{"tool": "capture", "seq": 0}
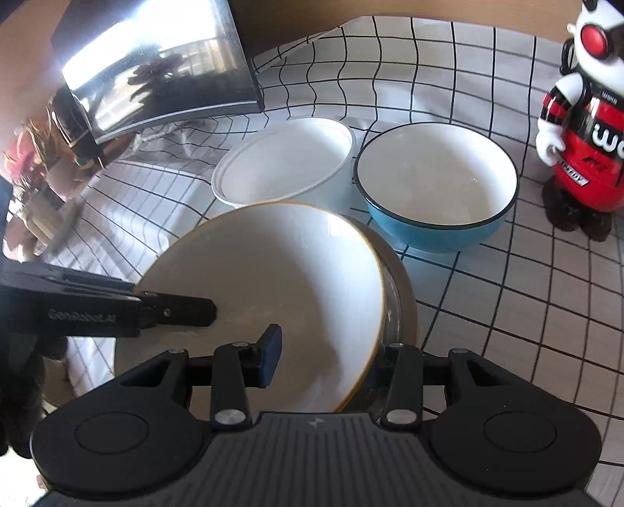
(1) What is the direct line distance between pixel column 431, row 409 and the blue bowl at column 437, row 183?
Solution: ~8.0 in.
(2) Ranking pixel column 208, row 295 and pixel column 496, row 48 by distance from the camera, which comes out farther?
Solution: Pixel column 496, row 48.
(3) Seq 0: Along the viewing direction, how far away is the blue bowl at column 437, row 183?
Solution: ~10.2 in.
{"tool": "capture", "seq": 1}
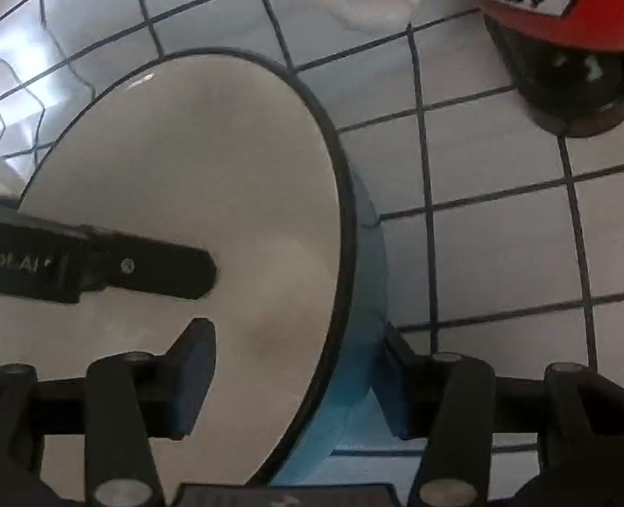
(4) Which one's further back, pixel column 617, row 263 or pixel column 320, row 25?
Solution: Pixel column 320, row 25.
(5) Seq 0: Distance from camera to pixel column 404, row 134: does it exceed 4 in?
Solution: Yes.
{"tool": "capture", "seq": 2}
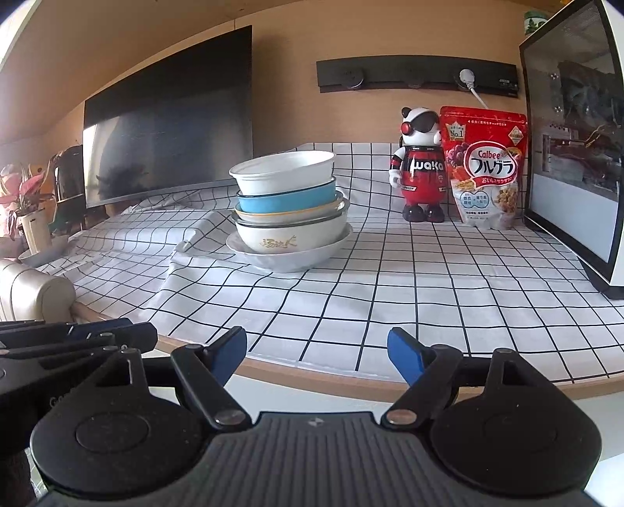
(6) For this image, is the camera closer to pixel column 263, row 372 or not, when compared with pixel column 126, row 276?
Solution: Yes.
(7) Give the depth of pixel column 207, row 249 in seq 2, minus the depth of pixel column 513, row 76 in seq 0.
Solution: 10.9 in.
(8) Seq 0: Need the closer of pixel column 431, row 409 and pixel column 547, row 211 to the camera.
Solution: Pixel column 431, row 409.
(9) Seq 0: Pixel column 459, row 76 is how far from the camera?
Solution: ~10.4 in.
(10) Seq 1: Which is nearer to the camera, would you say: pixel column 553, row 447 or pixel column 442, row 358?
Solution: Pixel column 553, row 447.
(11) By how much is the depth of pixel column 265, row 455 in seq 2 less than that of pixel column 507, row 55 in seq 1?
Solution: 4.7 in.
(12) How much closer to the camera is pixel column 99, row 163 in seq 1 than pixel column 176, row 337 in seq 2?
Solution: 4.1 in.
